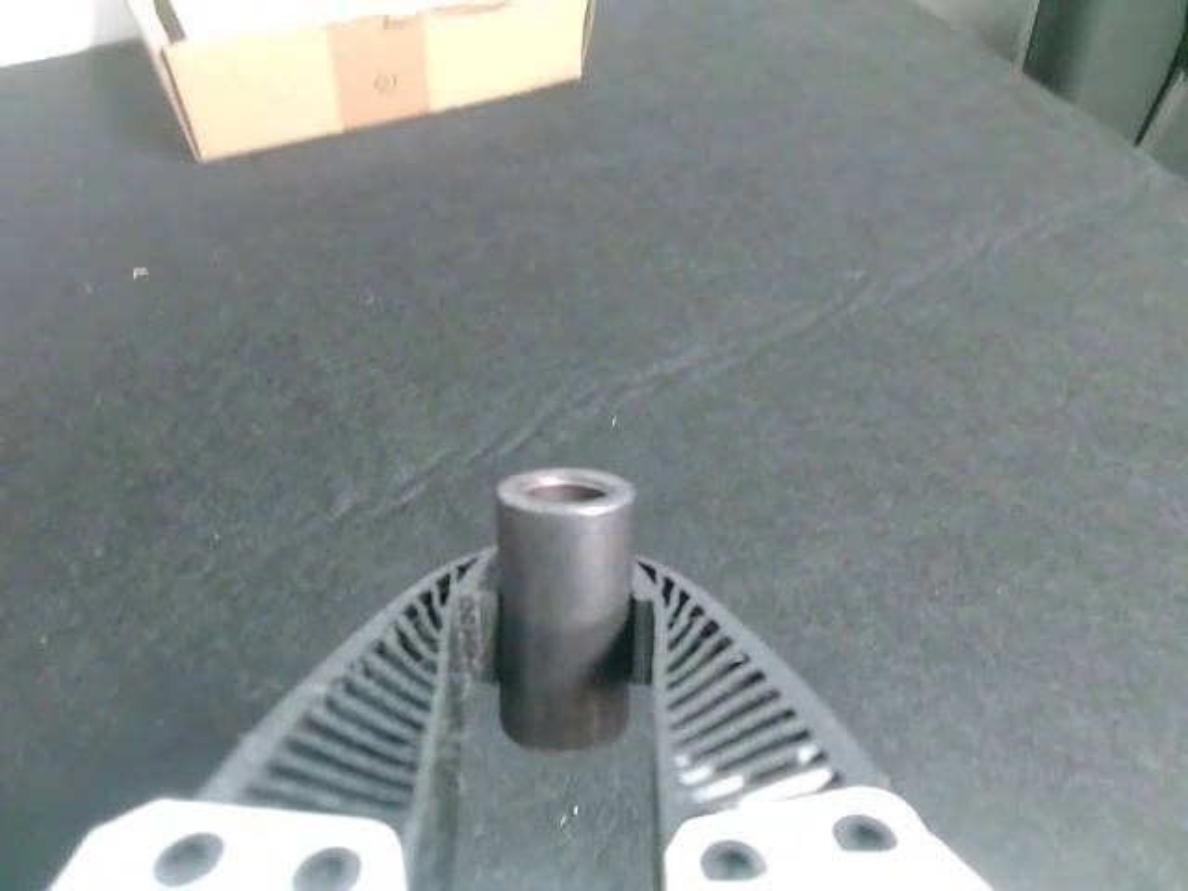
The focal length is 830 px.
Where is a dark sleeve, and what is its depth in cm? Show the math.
Pixel: (563, 557)
Endpoints: (563, 751), (566, 468)
Span in pixels = √((566 - 563)² + (751 - 468)²) = 283 px
True span ≈ 4.1 cm
Depth = focal length · true span / span in pixels = 830 · 4.1 / 283 = 12.0 cm
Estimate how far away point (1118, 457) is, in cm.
30.4
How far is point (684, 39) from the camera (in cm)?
45.7
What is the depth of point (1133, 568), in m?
0.276
